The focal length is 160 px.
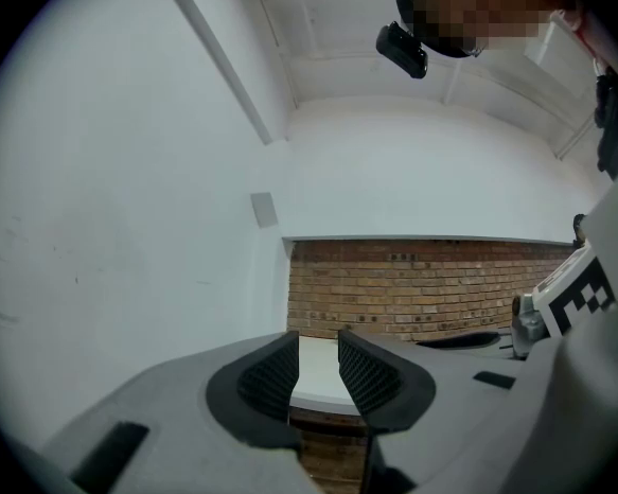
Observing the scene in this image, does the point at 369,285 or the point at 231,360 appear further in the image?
the point at 369,285

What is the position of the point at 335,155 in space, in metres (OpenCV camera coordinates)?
(0.202, -0.723, 1.152)

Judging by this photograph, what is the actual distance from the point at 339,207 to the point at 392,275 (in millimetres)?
575

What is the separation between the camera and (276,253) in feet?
3.287

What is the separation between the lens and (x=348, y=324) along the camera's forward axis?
94.8cm

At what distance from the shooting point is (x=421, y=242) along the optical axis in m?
0.979

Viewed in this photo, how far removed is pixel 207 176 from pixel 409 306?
135.4 cm

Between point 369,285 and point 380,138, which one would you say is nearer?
point 369,285

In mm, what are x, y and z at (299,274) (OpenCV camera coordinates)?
(-69, 194, 1130)

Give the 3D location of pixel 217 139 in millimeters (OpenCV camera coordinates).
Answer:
(-473, -557, 684)

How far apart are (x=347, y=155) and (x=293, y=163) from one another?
0.432 meters

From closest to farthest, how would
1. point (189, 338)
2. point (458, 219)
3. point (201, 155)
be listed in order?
point (189, 338)
point (201, 155)
point (458, 219)

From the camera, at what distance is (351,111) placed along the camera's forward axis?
1.300 meters

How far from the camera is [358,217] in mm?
978

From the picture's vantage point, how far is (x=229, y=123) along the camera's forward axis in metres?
0.745

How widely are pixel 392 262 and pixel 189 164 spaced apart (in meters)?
1.243

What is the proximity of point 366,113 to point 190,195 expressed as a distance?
1.648 m

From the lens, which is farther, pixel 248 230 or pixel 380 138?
pixel 380 138

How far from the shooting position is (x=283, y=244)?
1.102 metres

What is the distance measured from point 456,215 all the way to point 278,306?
1.333 m

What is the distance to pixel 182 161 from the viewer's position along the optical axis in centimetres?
51.6

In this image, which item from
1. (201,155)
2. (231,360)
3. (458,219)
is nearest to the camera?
(231,360)

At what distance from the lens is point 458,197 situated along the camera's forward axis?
0.842 m
